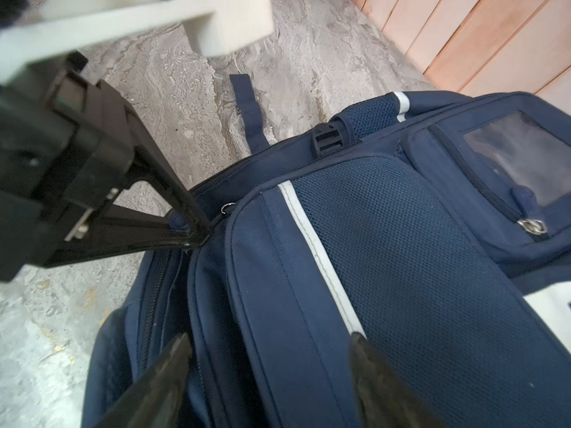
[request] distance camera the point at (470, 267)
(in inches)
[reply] 6.1 inches
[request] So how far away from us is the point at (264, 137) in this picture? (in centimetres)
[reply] 26.7 centimetres
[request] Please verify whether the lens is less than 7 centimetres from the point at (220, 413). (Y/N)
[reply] N
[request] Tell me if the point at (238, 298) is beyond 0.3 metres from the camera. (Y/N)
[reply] N
